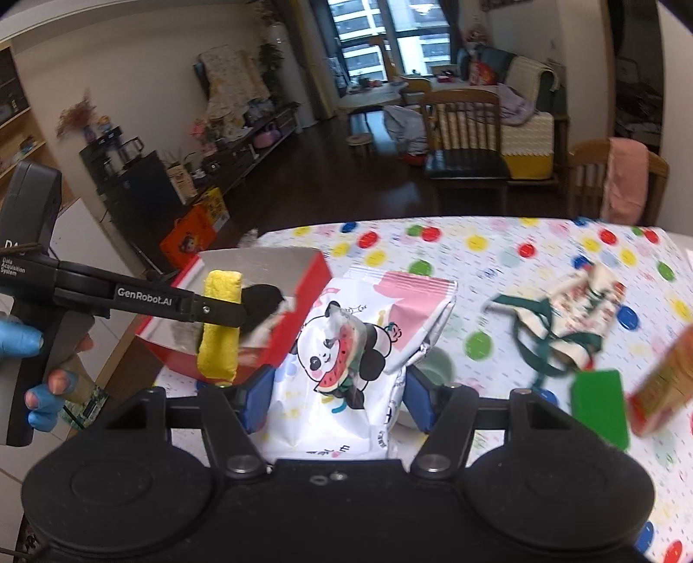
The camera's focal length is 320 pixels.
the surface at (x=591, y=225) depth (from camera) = 48.2 cm
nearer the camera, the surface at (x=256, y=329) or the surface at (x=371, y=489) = the surface at (x=371, y=489)
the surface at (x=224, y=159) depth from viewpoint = 279.0 cm
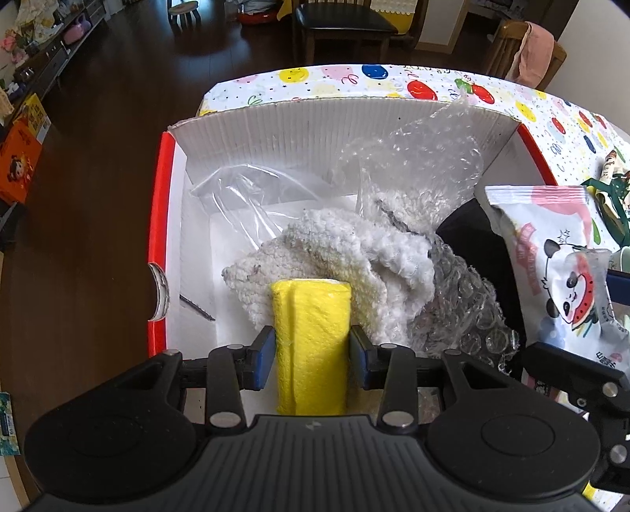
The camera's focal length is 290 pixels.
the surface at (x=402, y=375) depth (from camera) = 7.9 cm
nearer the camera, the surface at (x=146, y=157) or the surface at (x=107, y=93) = the surface at (x=146, y=157)
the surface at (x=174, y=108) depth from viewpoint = 130.1 cm
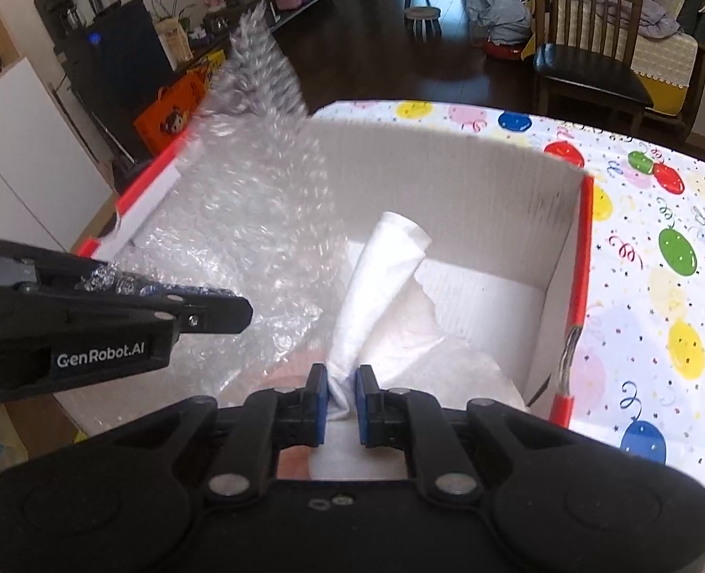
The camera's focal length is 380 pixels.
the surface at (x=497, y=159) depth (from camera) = 19.2 cm
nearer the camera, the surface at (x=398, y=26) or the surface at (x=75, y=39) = the surface at (x=75, y=39)
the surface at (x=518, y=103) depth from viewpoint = 162.5 cm
